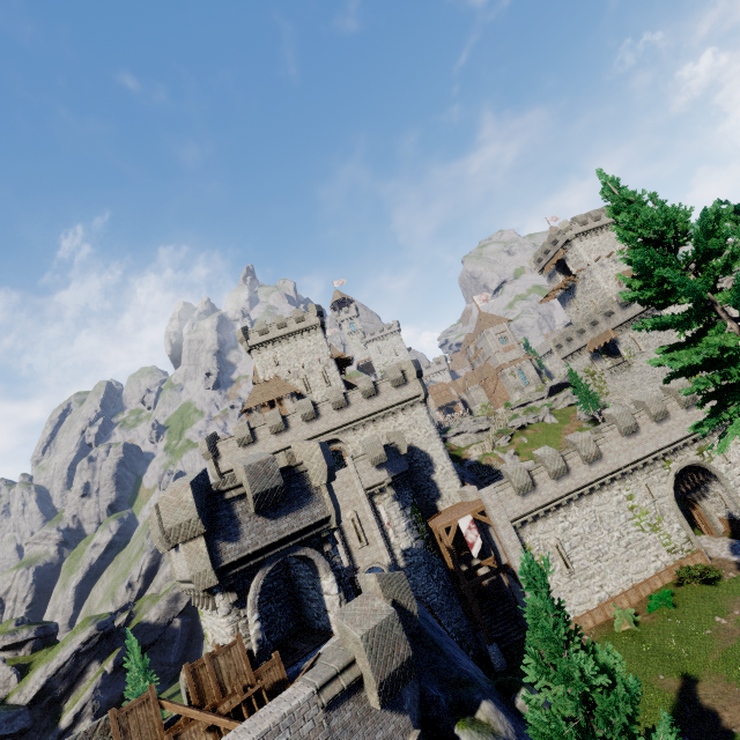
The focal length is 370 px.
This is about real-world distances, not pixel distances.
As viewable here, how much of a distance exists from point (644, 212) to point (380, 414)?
2619 cm

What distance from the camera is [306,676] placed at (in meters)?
9.92

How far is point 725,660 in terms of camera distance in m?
18.8

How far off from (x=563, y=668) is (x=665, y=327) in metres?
10.6

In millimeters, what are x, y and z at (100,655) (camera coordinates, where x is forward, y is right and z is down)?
(51000, -37214, 39286)

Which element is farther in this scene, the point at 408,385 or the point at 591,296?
the point at 591,296

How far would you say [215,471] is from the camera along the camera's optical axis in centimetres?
3225

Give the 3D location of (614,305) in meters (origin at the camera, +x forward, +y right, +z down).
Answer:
(47.78, 31.58, -8.29)

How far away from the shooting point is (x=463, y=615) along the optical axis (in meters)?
28.7

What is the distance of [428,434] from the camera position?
34969mm

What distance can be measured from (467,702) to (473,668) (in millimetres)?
3186

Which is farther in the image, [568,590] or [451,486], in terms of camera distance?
[451,486]

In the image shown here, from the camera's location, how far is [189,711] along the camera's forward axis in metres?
10.5

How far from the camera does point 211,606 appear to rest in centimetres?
1304

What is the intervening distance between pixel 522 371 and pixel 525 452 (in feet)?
72.0

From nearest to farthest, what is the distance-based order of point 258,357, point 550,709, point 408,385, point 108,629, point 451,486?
point 550,709
point 451,486
point 408,385
point 258,357
point 108,629

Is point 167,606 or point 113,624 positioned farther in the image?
point 167,606

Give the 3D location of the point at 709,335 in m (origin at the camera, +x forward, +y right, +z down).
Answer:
(11.95, 10.96, -1.10)

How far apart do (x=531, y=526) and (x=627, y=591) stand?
7718 millimetres

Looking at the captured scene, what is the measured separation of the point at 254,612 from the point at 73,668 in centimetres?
5861

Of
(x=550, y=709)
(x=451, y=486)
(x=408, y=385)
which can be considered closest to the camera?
(x=550, y=709)

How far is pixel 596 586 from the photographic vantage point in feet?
86.5

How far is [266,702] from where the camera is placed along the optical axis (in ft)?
37.2
